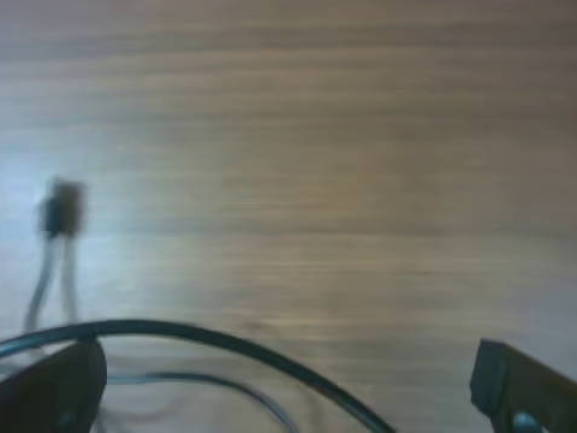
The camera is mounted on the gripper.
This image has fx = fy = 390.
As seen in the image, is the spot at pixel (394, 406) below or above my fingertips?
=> below
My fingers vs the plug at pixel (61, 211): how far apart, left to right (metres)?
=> left 0.125
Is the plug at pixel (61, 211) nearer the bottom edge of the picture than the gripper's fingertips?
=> no
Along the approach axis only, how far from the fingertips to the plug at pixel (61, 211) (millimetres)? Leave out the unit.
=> 116
